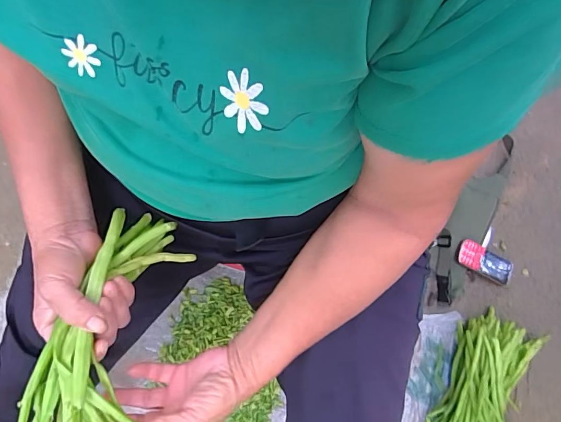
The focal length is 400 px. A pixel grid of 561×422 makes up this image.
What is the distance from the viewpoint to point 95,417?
1.081ft

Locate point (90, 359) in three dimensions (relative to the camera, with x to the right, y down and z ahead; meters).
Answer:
(-0.155, 0.123, 0.332)

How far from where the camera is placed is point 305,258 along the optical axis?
366 mm

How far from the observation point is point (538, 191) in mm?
821

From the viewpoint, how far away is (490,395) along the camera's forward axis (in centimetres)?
60.1

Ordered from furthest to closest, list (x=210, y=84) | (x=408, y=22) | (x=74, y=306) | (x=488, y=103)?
(x=74, y=306) → (x=210, y=84) → (x=488, y=103) → (x=408, y=22)

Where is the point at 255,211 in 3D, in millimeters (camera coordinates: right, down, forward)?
(-19, 2, 333)

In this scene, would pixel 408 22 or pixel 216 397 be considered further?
pixel 216 397

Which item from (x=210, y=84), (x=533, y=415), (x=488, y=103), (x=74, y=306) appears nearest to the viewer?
(x=488, y=103)

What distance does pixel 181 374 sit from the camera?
397 mm

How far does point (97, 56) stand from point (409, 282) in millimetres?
323

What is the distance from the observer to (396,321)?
38.7 cm

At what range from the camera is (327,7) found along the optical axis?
0.587ft

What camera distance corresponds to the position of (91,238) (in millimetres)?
382

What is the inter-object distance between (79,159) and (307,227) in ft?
0.748

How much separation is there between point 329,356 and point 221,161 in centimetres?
21.5

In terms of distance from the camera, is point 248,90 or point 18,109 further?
point 18,109

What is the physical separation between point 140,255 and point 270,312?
13.5cm

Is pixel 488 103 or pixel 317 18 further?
pixel 488 103

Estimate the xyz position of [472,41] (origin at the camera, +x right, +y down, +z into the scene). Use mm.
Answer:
(85, -74, 178)

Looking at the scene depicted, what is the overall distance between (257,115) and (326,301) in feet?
0.571

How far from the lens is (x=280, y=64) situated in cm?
21.4

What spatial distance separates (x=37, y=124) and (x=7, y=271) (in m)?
0.622
